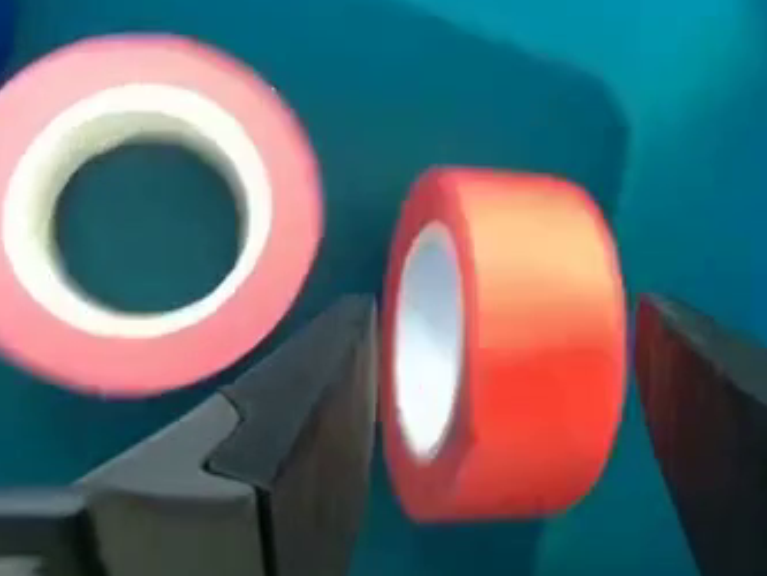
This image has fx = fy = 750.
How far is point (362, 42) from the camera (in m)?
0.170
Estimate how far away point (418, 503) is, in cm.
12.2
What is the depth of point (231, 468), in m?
0.061
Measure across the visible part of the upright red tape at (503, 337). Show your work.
True size ≈ 5.3 cm
Edge pixels: (504, 173), (504, 519)
Size in pixels = 519 - 173 = 346 px
